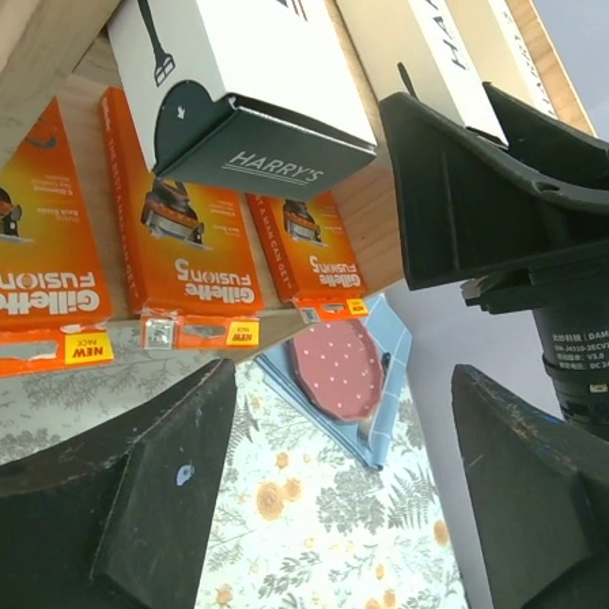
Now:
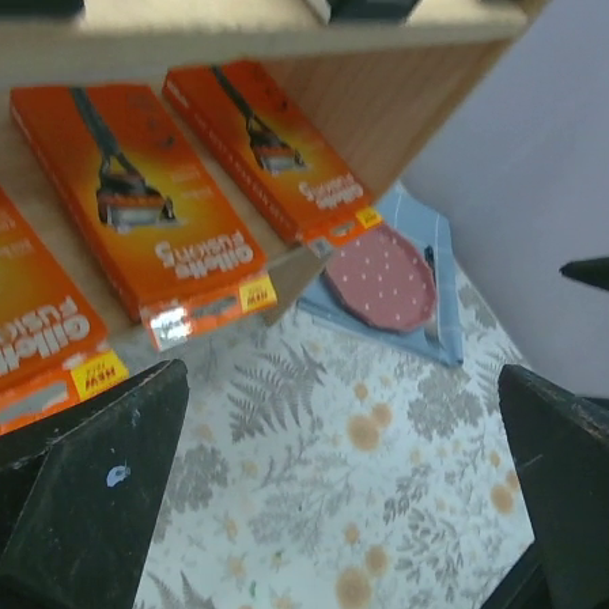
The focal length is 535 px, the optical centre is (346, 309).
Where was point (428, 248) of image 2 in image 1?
[387, 354]
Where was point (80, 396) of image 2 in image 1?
[65, 361]
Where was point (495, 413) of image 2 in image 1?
[394, 528]
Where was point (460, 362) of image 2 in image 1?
[379, 467]
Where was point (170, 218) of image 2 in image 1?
[197, 240]
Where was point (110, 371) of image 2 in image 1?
[99, 349]
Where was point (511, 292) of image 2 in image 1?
[445, 422]
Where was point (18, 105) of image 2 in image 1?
[110, 98]
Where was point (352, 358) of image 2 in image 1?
[286, 426]
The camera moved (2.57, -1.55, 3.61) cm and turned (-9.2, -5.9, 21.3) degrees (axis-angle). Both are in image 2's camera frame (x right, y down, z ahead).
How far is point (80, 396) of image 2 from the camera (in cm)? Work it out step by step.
Match in image 1: (65, 361)
Lens distortion: small
Corrected for the turn = (65, 361) rotated by (9.2, 5.9, -21.3) degrees = (155, 359)
Parallax in x = 155 − 80 = 75 px
Pixels from centre = 155 − 346 = -191 px
Depth = (focal length × move right − pixels from centre × move ahead) / parallax = (535 × 2.57 − (-191) × 3.61) / 75 = (1374.95 − (-689.51)) / 75 = 2064.46 / 75 = 27.5 cm
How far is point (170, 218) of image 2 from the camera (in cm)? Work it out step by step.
Match in image 1: (197, 240)
Lens distortion: small
Corrected for the turn = (197, 240) rotated by (9.2, 5.9, -21.3) degrees = (220, 205)
Parallax in x = 220 − 170 = 50 px
Pixels from centre = 220 − 346 = -126 px
Depth = (focal length × move right − pixels from centre × move ahead) / parallax = (535 × 2.57 − (-126) × 3.61) / 50 = (1374.95 − (-454.86)) / 50 = 1829.81 / 50 = 36.6 cm
